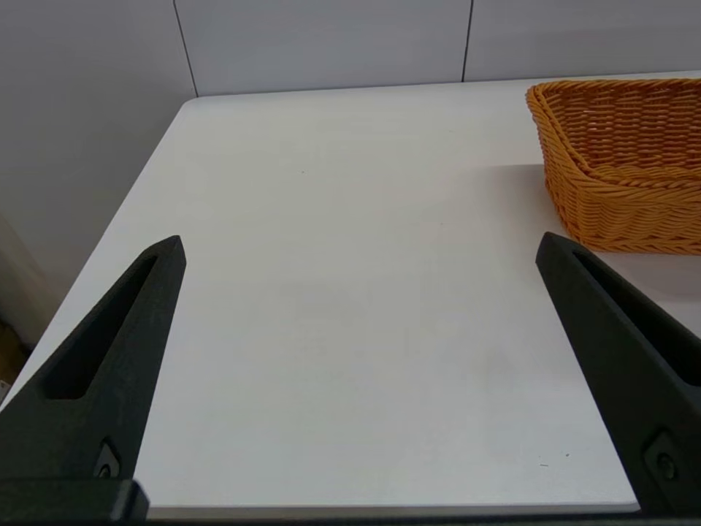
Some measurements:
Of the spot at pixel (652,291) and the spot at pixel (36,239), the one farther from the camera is the spot at pixel (36,239).
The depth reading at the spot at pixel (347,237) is 443 millimeters.
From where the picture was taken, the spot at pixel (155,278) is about 99 millimeters away.
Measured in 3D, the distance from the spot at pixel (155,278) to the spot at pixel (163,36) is 670 millimeters.
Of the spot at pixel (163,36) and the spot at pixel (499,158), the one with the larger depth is the spot at pixel (163,36).
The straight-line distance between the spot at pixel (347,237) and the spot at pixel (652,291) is 255 millimeters.
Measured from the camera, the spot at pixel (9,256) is 903 millimeters away.
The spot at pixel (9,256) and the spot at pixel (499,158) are 925 millimeters apart.
